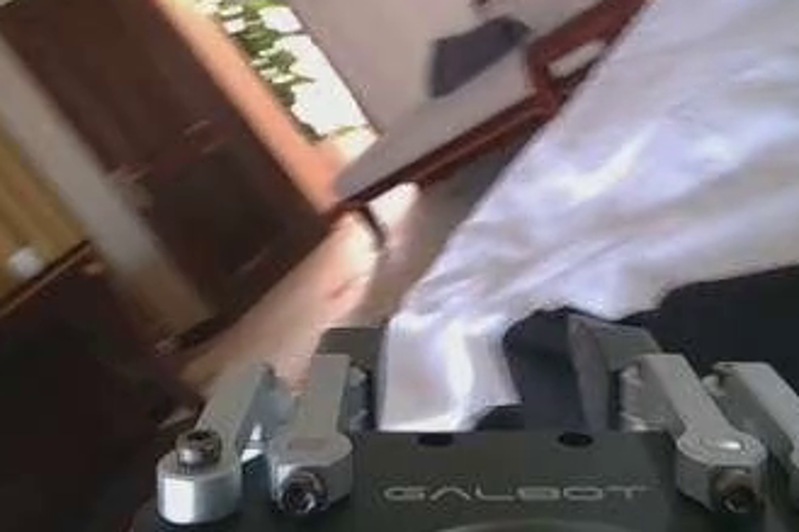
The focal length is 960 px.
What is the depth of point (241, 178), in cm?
518.1
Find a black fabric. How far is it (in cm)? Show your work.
Pixel: (472, 52)
Edges: (428, 77), (513, 20)
Span in pixels = sqrt((513 - 428)^2 + (77 - 20)^2) = 102 px
Physical span: about 43.9 cm
Depth = focal length * physical span / span in pixels = 960 * 43.9 / 102 = 413.2 cm
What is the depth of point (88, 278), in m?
3.24
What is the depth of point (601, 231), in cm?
57.7
